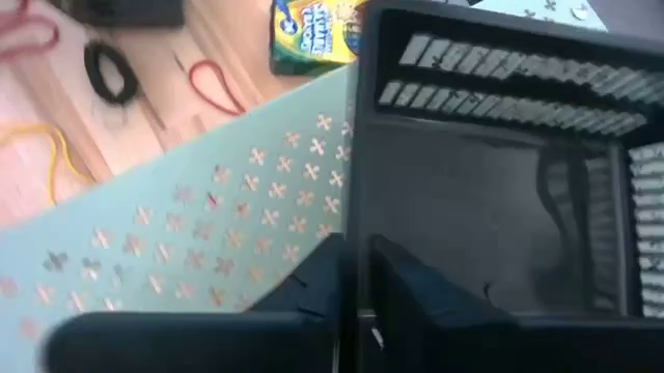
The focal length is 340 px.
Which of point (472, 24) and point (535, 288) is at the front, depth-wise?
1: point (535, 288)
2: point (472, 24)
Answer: 2
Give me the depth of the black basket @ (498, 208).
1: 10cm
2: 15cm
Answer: 2
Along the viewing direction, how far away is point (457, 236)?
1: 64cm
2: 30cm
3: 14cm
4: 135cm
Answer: 3
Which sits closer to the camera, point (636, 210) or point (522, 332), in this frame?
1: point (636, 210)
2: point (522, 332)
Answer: 2
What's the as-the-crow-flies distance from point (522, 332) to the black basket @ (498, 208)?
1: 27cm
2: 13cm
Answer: 2
